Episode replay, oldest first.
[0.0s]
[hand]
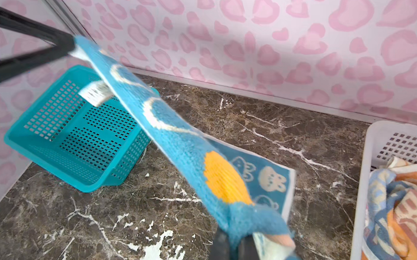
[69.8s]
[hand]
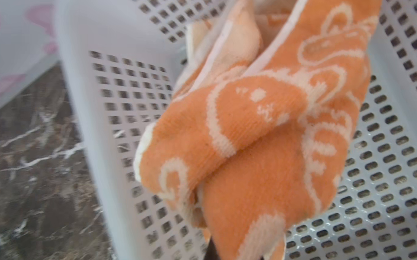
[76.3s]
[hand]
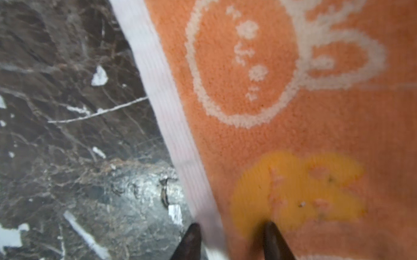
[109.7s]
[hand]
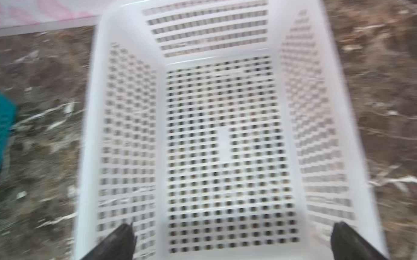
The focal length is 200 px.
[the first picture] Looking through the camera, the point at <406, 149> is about 36.8 cm away.
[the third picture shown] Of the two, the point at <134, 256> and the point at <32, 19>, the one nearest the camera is the point at <32, 19>.
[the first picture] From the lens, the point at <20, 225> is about 57.8 cm away.
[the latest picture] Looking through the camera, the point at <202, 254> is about 28.0 cm away.
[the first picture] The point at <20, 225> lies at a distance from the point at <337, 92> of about 85.7 cm.
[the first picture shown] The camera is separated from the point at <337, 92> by 48.0 cm.
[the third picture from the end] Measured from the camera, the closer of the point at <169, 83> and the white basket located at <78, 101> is the white basket located at <78, 101>.
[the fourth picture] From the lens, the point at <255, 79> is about 31.3 cm away.
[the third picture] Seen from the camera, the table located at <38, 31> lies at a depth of 9.4 cm.
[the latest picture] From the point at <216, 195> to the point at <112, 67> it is 20.6 cm.
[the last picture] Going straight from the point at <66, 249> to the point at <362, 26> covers 54.6 cm.
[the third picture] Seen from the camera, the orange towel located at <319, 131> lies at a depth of 7.7 cm.
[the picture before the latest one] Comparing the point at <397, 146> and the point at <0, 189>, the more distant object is the point at <0, 189>.
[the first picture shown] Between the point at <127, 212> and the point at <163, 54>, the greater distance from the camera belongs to the point at <163, 54>.
